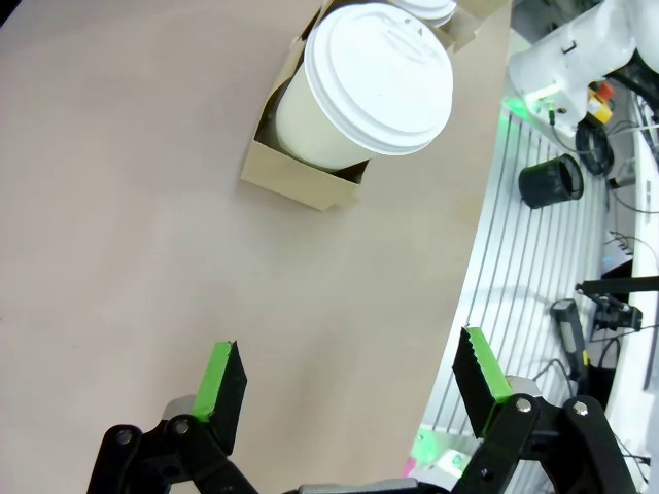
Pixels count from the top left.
camera-to-point at (519, 169) distance: 63.1 centimetres
closer: the point at (632, 165) or the point at (173, 144): the point at (173, 144)
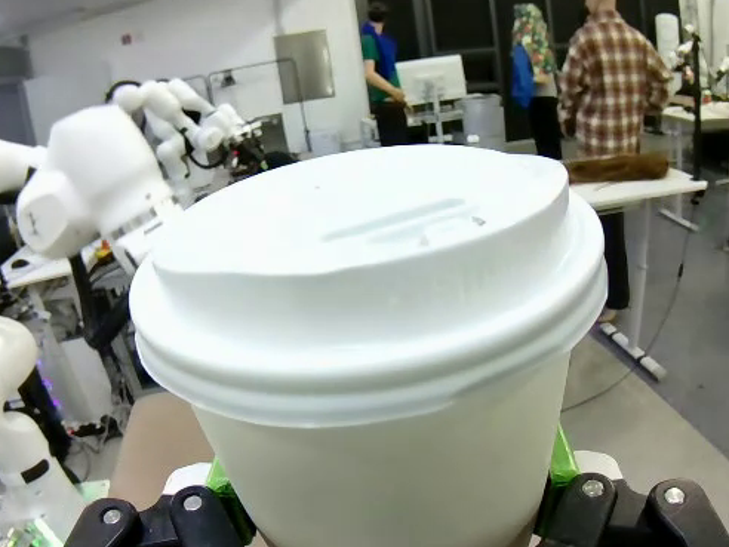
camera-to-point at (630, 34) distance: 203.4 centimetres
closer: the point at (135, 61) or the point at (79, 338): the point at (79, 338)
